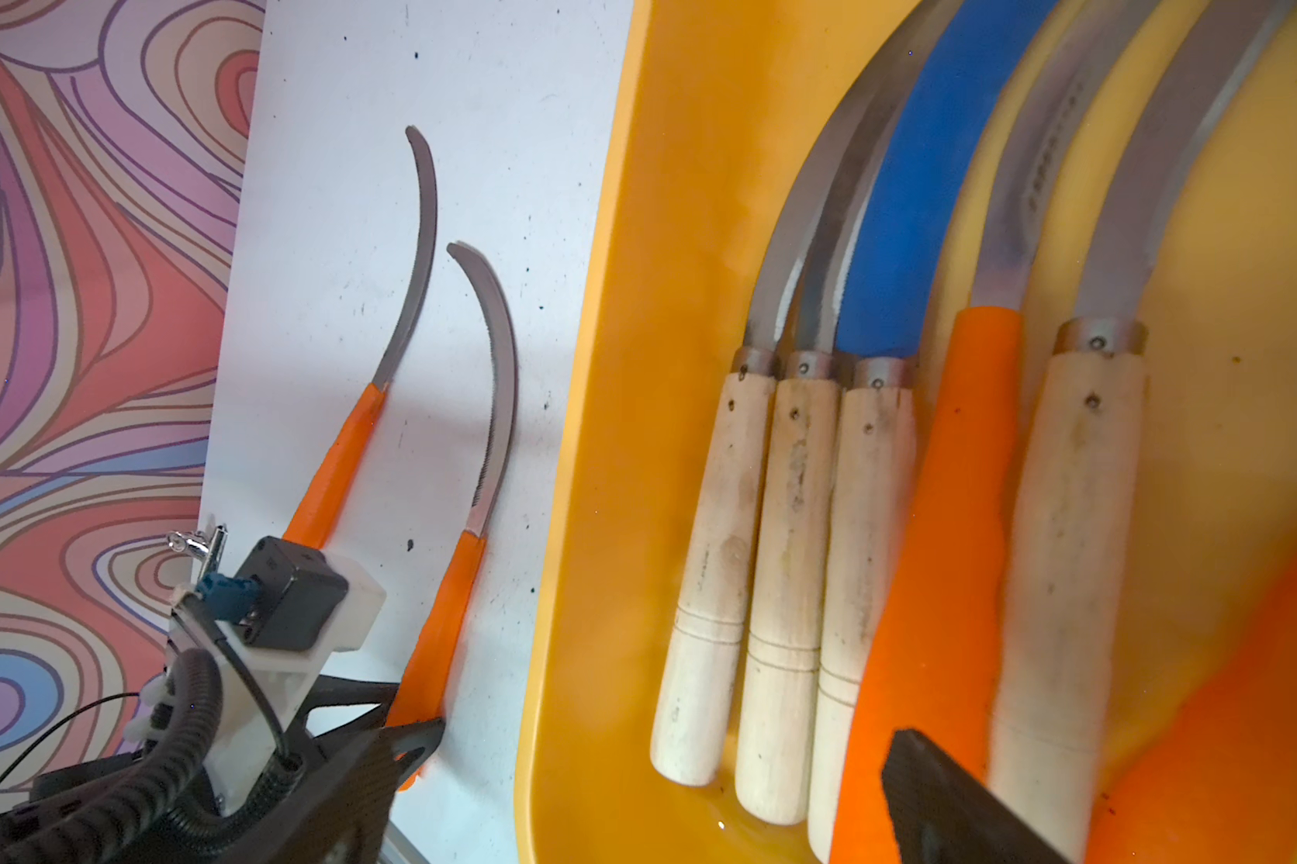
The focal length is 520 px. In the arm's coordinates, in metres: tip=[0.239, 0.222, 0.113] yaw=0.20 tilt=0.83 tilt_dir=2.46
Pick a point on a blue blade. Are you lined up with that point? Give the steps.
Blue blade: at (929, 202)
Where the gripper would land if lowered vertically: (794, 677)
Offset right in the image ≈ 0.045 m
Offset up in the image ≈ 0.135 m
Image right, in the arm's axes = (cos(yaw), sin(yaw)) = (cos(0.20), sin(0.20)) = (0.980, 0.199)
Image up, in the arm's axes = (-sin(yaw), cos(yaw)) = (-0.199, 0.980)
Move = offset right × image right + offset up × image up = 0.045 × (0.980, 0.199) + 0.135 × (-0.199, 0.980) = (0.017, 0.141) m
New position = tip + move = (0.239, 0.222) + (0.017, 0.141) = (0.256, 0.363) m
Distance to move = √(0.017² + 0.141²) = 0.142 m
Lined up (within 0.02 m)? 0.142 ≥ 0.02, so no
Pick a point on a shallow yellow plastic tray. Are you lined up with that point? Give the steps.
Shallow yellow plastic tray: at (723, 60)
Where the gripper would land if lowered vertically: (794, 677)
Offset right in the image ≈ -0.010 m
Offset up in the image ≈ 0.187 m
Image right, in the arm's axes = (cos(yaw), sin(yaw)) = (cos(0.20), sin(0.20)) = (0.980, 0.199)
Image up, in the arm's axes = (-sin(yaw), cos(yaw)) = (-0.199, 0.980)
Move = offset right × image right + offset up × image up = -0.010 × (0.980, 0.199) + 0.187 × (-0.199, 0.980) = (-0.047, 0.181) m
New position = tip + move = (0.239, 0.222) + (-0.047, 0.181) = (0.192, 0.403) m
Distance to move = √((-0.047)² + 0.181²) = 0.187 m
Lined up (within 0.02 m)? 0.187 ≥ 0.02, so no
